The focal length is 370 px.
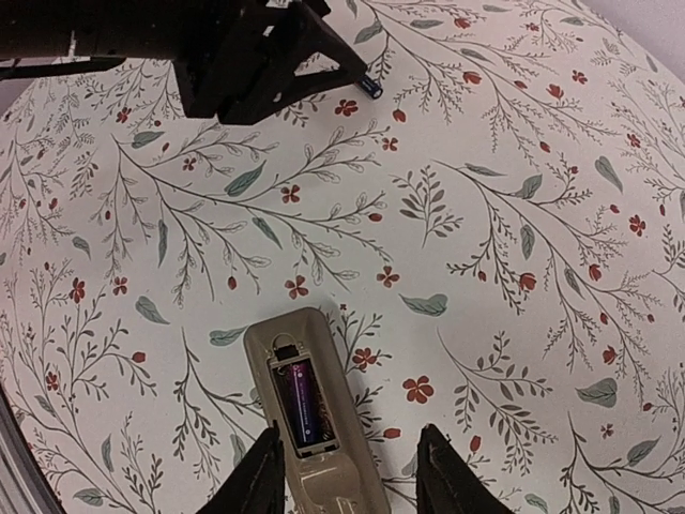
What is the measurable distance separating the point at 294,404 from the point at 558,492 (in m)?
0.172

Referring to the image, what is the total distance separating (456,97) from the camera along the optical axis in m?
0.250

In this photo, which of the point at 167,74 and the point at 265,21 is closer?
the point at 265,21

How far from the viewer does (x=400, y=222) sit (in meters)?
0.224

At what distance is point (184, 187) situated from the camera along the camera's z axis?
24.6 centimetres

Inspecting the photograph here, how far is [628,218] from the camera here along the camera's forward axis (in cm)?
21.1

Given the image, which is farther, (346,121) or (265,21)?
(346,121)

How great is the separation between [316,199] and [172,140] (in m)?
0.134

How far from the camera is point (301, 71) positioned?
0.885 feet

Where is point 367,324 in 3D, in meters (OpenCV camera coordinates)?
(0.014, 0.040, 0.208)

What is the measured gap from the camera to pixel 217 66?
0.428 feet

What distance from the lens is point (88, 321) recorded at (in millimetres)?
222

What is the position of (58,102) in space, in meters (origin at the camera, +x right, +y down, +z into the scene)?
(-0.325, -0.174, 0.303)

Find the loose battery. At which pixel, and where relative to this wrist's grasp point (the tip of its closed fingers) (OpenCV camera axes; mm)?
(371, 86), offset (19, -175, 154)

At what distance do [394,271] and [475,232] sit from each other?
0.057m

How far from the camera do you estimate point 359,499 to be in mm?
160

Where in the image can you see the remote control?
[321,451]

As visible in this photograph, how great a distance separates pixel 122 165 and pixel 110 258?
0.268 feet

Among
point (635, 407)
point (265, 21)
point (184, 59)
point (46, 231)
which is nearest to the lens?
point (265, 21)
